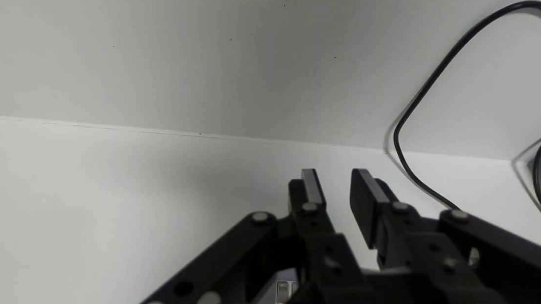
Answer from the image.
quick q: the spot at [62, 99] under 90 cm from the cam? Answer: yep
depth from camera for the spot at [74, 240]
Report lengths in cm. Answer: 40.7
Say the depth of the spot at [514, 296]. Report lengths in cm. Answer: 9.9
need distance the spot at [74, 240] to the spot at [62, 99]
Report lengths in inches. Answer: 7.9
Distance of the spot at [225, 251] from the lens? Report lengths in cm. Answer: 10.1
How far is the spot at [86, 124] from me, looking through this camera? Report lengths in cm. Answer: 51.4
